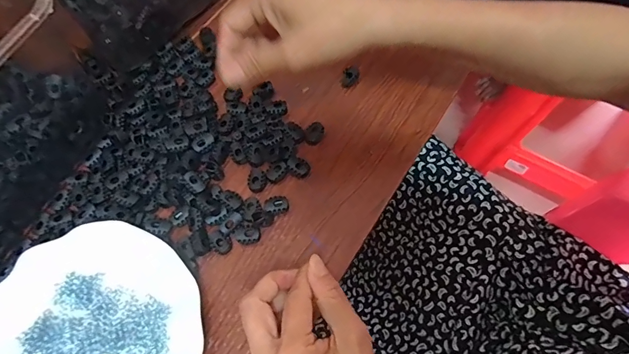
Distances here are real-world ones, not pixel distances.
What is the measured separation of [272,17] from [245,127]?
0.134 metres

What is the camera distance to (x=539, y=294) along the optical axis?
0.408m

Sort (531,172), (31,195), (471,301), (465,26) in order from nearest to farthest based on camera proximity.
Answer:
(465,26) → (31,195) → (471,301) → (531,172)

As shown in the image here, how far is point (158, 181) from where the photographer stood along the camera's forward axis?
1.194ft

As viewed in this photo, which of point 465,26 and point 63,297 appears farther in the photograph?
point 63,297

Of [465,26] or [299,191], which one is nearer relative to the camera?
[465,26]

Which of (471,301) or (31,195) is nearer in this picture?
(31,195)

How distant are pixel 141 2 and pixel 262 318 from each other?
1.094 feet

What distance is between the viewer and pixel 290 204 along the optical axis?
0.368 metres

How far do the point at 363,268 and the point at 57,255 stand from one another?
37.8 centimetres

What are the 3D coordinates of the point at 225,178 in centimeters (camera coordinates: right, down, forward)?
(-8.6, 0.1, 37.9)

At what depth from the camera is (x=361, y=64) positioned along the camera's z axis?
1.406ft

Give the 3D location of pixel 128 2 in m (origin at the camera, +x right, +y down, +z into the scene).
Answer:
(-0.187, -0.175, 0.394)

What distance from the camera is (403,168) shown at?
0.380 m

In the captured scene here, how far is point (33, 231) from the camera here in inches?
14.02

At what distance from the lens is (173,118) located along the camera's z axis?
40.2 cm

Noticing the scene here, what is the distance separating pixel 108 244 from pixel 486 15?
35.8 centimetres

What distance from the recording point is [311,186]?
0.372 metres

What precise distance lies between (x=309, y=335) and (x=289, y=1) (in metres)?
0.226

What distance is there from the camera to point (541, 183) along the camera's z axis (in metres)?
0.811

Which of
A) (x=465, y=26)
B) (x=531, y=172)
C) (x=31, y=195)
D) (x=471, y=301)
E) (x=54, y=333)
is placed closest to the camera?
(x=465, y=26)

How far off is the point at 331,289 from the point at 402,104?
21.4cm

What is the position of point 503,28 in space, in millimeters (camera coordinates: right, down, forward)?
(138, -108, 289)
